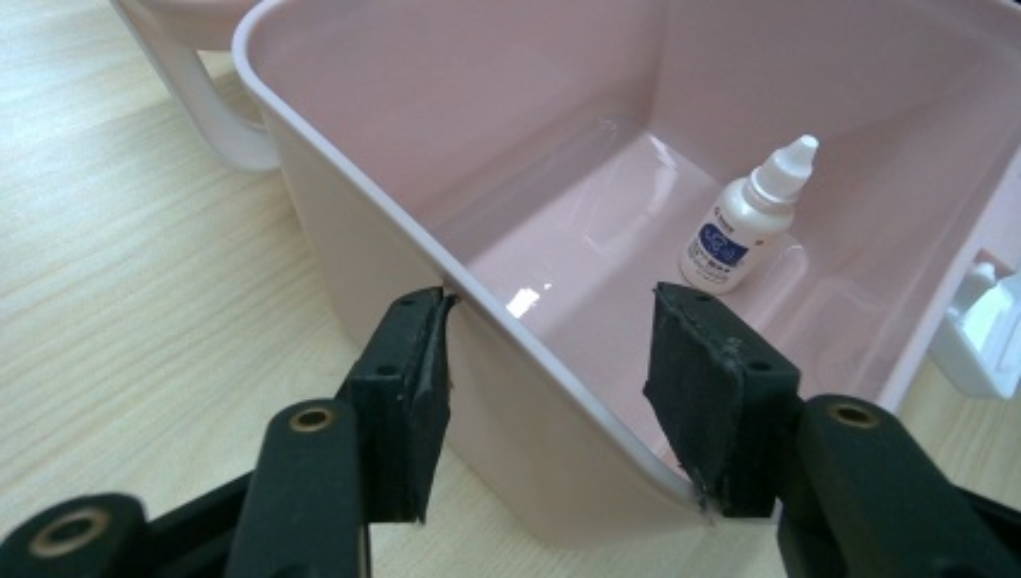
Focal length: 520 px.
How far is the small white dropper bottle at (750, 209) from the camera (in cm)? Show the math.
Physical size ≈ 2.8 cm
Opposite edges: (723, 192), (784, 232)
Apparent size = √((784 - 723)² + (232 - 192)²) = 73 px
Depth = focal length · physical size / apparent size = 520 · 2.8 / 73 = 19.9 cm
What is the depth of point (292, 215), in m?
0.246
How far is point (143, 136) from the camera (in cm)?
25.9
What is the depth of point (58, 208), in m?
0.232
